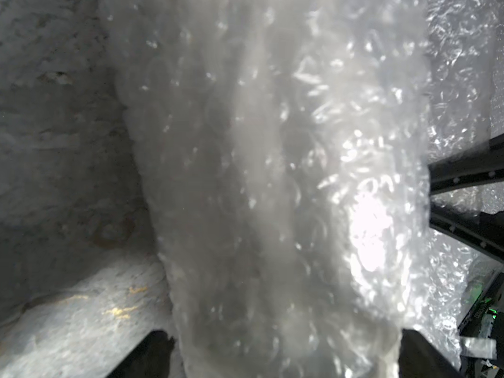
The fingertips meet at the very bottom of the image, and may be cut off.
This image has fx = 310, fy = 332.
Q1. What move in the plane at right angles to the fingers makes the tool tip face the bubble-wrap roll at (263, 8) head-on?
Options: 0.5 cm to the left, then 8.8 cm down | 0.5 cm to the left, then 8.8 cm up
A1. 0.5 cm to the left, then 8.8 cm up

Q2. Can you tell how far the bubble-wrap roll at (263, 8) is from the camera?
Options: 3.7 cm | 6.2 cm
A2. 6.2 cm

